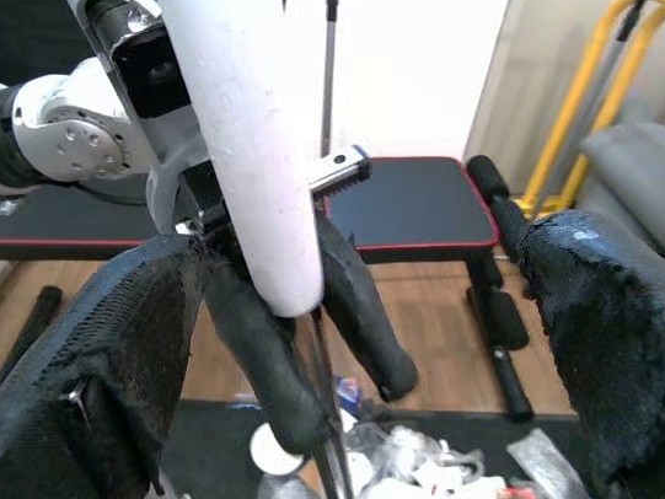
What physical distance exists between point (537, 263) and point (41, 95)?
250mm

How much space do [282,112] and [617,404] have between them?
0.259 feet

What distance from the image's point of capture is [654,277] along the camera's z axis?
0.072 m

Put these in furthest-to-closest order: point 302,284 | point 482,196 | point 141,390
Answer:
point 482,196 → point 302,284 → point 141,390

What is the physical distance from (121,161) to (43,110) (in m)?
0.043

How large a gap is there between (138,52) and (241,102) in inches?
3.23

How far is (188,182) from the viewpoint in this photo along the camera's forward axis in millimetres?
189

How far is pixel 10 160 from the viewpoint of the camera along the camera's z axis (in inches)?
10.07

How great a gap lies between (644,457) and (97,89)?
0.246 metres

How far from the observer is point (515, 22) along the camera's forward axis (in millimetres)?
1220

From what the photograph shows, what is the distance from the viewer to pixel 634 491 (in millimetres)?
71

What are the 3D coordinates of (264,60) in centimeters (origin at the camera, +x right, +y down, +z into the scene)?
(-1.3, -3.7, 9.6)

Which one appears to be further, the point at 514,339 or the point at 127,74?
the point at 514,339

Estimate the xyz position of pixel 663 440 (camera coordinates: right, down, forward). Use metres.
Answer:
(0.042, 0.024, 0.066)

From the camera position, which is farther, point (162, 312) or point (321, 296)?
point (321, 296)

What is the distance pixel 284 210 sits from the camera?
12.3 centimetres

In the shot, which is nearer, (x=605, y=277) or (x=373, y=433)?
(x=605, y=277)

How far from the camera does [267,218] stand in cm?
12.3

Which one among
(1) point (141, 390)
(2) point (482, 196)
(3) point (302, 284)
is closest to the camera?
(1) point (141, 390)

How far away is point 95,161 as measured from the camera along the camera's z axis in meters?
0.256

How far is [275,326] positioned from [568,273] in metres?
0.098

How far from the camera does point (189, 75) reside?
97 millimetres

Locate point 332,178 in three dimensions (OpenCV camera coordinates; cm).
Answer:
(0.0, -2.7, 18.9)
